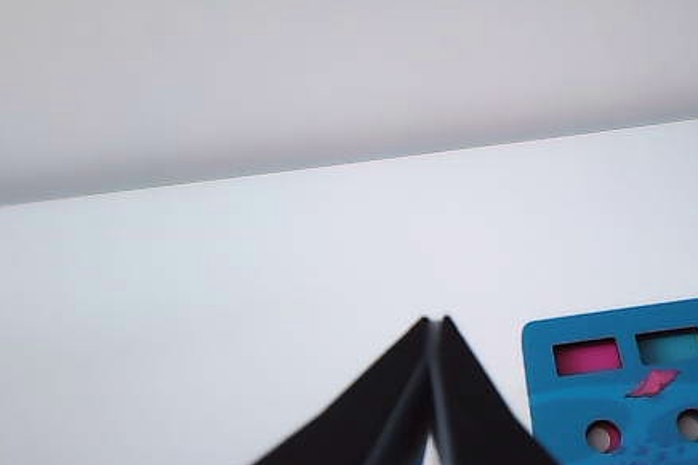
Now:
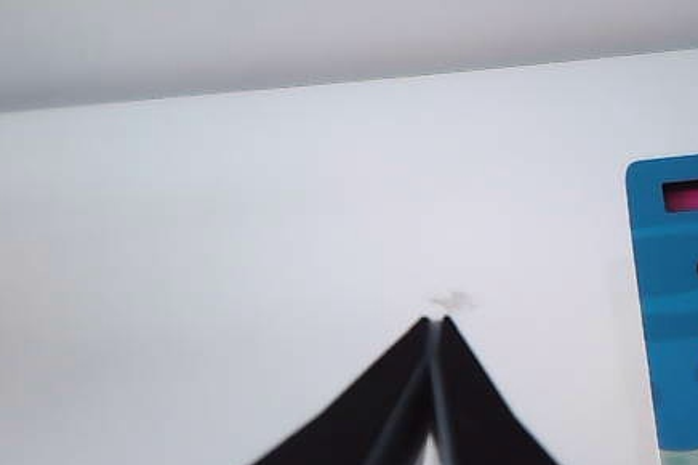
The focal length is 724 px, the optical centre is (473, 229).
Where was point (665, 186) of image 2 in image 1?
[555, 349]
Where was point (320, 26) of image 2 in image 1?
[222, 124]
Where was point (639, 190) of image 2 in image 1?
[534, 353]
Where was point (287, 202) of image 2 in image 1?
[201, 324]
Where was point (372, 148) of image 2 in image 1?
[283, 255]
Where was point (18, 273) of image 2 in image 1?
out of view
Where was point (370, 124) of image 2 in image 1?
[279, 226]
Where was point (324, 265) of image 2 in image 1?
[244, 399]
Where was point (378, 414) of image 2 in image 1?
on the gripper
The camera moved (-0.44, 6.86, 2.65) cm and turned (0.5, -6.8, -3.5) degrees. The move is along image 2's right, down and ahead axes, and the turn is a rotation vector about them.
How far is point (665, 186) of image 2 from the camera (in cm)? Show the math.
Match in image 1: (555, 349)
Lens distortion: small
With the camera's turn undone = (555, 349) rotated by (-0.5, 6.8, 3.5) degrees = (636, 366)
Shift in y = 366 - 186 = 180 px
Pixels from centre = 366 - 229 = 137 px
Depth = (focal length * move down - pixels from centre * move ahead) / shift = (724 * 6.86 - 137 * 2.65) / 180 = (4966.64 - 363.05) / 180 = 4603.59 / 180 = 25.6 cm
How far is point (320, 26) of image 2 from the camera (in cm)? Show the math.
Match in image 1: (222, 124)
Lens distortion: small
With the camera's turn undone = (222, 124) rotated by (-0.5, 6.8, 3.5) degrees = (321, 122)
Shift in y = 122 - 26 = 96 px
Pixels from centre = 122 - 229 = -107 px
Depth = (focal length * move down - pixels from centre * move ahead) / shift = (724 * 6.86 - (-107) * 2.65) / 96 = (4966.64 - (-283.55)) / 96 = 5250.19 / 96 = 54.7 cm
